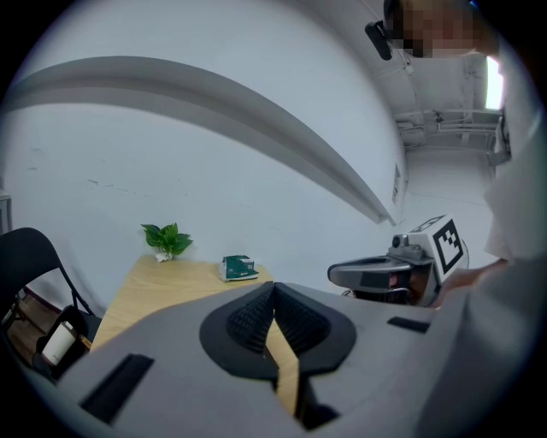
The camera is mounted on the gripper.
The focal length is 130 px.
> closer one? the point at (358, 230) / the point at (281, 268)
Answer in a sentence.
Of the point at (358, 230) and the point at (281, 268), the shallower in depth is the point at (281, 268).
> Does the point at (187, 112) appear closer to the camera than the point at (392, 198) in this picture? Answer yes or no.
Yes.
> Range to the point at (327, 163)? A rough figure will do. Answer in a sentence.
In this image, the depth of the point at (327, 163) is roughly 82 cm.
